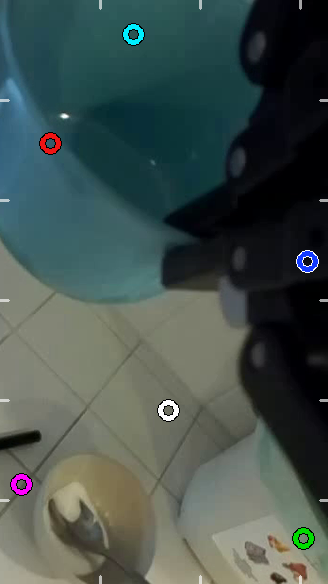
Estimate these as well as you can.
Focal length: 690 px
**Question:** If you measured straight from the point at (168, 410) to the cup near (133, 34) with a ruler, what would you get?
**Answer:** Taking depth into account, the point at (168, 410) and the cup near (133, 34) are 635 millimetres apart.

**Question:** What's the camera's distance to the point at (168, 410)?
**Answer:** The distance from the camera to the point at (168, 410) is 817 millimetres.

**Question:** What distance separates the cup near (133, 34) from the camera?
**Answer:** The cup near (133, 34) sits 221 millimetres from the camera.

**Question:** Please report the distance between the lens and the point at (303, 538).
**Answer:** The camera sees the point at (303, 538) at a depth of 585 millimetres.

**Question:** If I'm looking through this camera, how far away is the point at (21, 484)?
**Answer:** By my estimate, the point at (21, 484) is 629 millimetres from the camera.

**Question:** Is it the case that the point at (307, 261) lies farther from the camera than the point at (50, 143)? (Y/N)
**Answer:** N.

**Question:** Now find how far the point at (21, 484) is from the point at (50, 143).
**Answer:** The distance separating the point at (50, 143) and the point at (21, 484) is roughly 529 millimetres.

